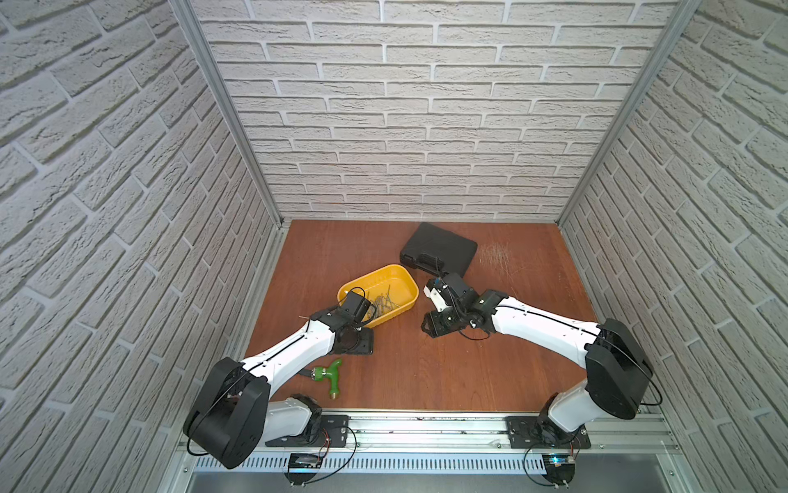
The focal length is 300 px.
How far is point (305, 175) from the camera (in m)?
1.103
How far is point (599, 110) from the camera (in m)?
0.915
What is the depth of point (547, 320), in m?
0.523
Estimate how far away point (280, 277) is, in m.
1.062
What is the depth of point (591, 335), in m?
0.473
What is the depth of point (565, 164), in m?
1.067
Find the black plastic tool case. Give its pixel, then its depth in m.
(435, 249), 1.076 m
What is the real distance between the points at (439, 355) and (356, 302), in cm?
34.2
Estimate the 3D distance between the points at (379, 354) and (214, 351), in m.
0.481
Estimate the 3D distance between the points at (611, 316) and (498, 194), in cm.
57.4
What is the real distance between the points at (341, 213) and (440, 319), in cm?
68.8
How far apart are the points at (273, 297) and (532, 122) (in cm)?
102.5
